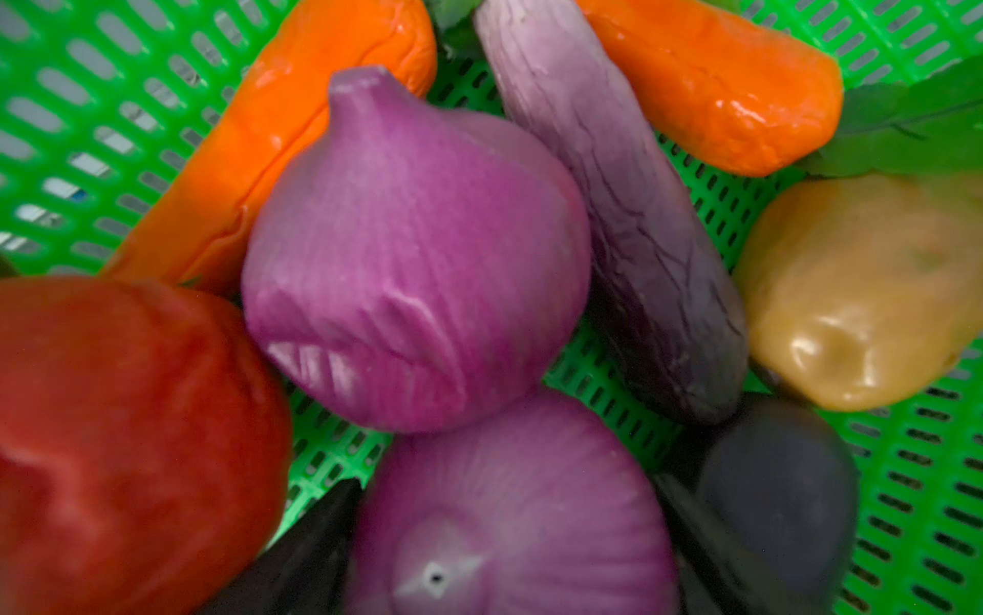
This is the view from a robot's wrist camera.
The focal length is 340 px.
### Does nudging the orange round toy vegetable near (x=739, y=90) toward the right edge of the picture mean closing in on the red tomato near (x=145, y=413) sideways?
No.

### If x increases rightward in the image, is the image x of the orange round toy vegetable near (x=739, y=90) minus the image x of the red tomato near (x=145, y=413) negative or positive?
Positive.

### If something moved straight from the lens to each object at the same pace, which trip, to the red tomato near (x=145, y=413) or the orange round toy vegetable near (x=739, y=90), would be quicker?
The red tomato.

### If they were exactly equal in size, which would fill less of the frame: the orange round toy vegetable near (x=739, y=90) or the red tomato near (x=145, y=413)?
The orange round toy vegetable.

